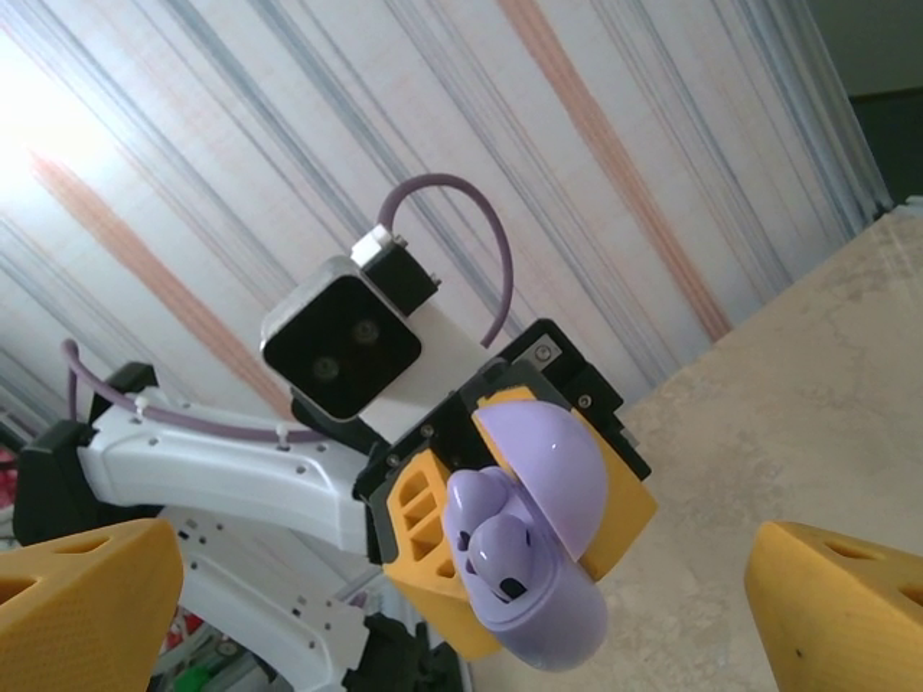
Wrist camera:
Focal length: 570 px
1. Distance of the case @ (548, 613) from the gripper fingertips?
about 23 millimetres
